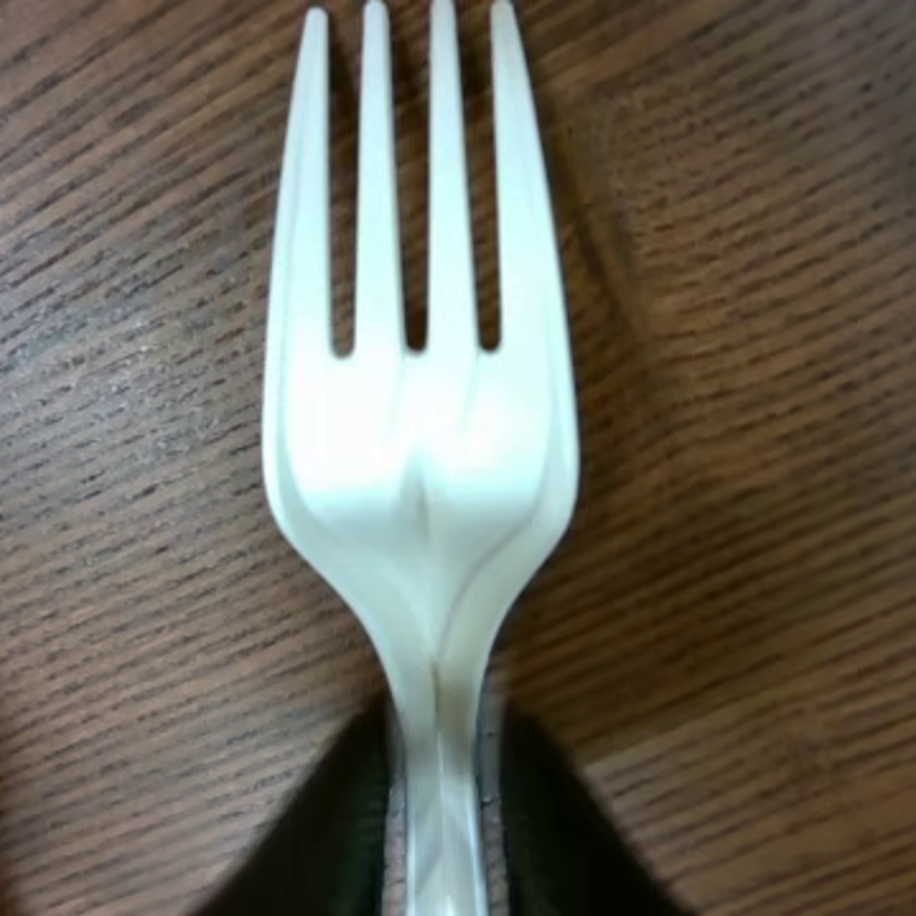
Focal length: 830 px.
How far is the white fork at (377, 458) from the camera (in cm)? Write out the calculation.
Actual span ≈ 3.0 cm
Edges: (265, 458), (578, 458)
Span in the image = 578 - 265 = 313 px
Depth = focal length * actual span / span in the image = 830 * 3.0 / 313 = 8.0 cm
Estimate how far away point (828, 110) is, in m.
0.08
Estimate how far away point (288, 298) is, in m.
0.08
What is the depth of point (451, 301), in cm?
7.8
